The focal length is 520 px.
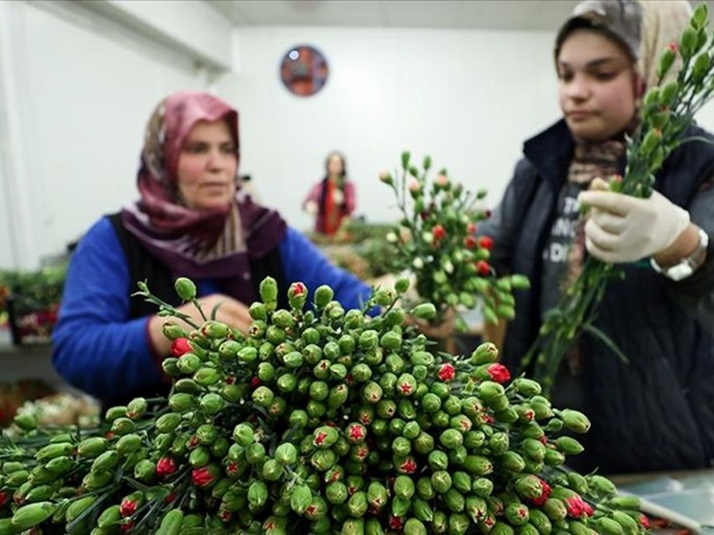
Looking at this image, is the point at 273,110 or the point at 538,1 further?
the point at 273,110

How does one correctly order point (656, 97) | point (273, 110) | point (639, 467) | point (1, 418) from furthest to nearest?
point (273, 110)
point (1, 418)
point (639, 467)
point (656, 97)

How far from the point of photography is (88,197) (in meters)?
3.74

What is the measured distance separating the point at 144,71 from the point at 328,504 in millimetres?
4499

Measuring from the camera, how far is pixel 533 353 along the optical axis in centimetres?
118

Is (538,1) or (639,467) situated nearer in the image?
(538,1)

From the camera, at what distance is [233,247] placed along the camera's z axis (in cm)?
131

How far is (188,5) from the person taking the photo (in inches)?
48.8

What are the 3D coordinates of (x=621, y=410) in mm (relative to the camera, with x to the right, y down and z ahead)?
(552, 298, 1073)

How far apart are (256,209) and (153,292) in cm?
34

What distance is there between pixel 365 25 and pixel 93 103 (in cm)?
321

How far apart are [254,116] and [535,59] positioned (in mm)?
3846

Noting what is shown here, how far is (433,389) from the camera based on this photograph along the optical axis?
452 millimetres

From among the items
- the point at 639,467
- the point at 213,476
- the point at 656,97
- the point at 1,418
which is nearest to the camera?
the point at 213,476

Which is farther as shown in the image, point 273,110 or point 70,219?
point 273,110

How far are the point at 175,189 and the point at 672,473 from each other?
127 centimetres

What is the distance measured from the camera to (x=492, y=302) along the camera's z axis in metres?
0.94

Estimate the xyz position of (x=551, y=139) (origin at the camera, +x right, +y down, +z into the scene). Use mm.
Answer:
(438, -288, 1163)

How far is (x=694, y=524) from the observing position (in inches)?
27.4

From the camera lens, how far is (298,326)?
49 cm

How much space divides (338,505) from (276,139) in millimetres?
4598

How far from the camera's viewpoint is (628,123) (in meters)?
1.00

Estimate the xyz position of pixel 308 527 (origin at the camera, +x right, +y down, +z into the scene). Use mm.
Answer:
(-41, 220, 444)
